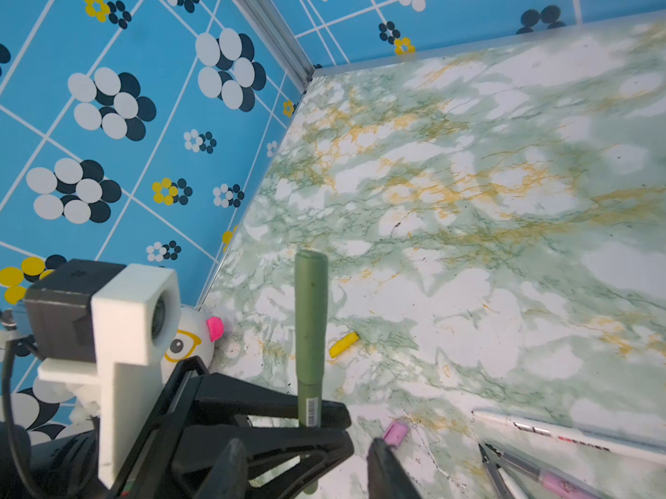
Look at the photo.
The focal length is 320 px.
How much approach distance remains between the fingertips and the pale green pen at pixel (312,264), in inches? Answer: That'd be 1.9 in.
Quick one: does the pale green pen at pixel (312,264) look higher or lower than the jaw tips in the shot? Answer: In the shot, the pale green pen at pixel (312,264) appears higher than the jaw tips.
